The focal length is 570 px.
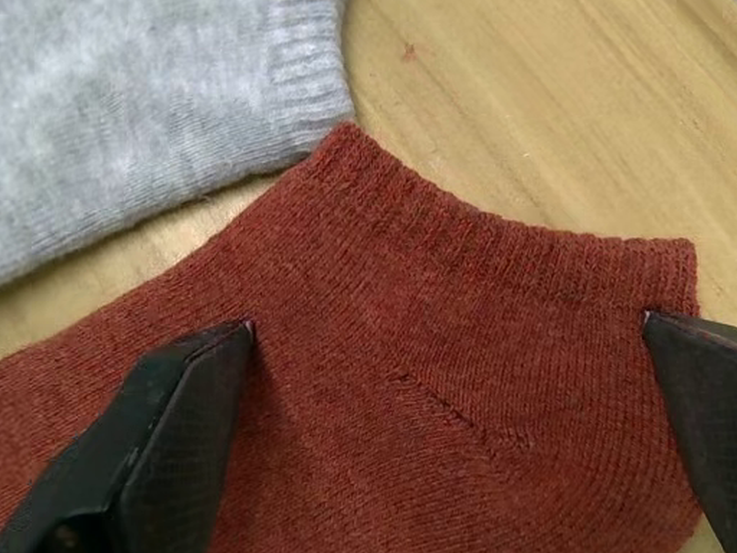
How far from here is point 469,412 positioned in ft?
0.322

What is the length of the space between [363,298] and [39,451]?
0.060 m

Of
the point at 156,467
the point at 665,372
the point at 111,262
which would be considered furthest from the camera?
the point at 111,262

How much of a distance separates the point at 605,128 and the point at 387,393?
0.077 m

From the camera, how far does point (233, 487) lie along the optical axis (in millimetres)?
95

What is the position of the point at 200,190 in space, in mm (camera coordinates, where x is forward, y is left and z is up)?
(117, 34, 17)

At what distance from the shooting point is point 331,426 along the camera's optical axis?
0.098 meters

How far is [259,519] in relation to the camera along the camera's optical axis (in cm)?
9.4

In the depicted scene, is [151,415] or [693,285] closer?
[151,415]

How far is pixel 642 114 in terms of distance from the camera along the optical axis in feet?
0.404

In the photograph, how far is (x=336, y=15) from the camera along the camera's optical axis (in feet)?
0.415

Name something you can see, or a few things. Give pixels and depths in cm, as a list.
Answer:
- rust-red sock [415,510]: 9.4 cm
- worktop [544,118]: 12.3 cm

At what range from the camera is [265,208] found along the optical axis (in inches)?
4.33

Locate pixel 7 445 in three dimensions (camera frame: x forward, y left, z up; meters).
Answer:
(0.098, 0.061, -0.029)

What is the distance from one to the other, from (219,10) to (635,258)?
0.101 metres

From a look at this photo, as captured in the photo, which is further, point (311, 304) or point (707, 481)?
point (311, 304)

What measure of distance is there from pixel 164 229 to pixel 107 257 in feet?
0.042

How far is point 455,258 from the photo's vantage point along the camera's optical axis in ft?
0.344
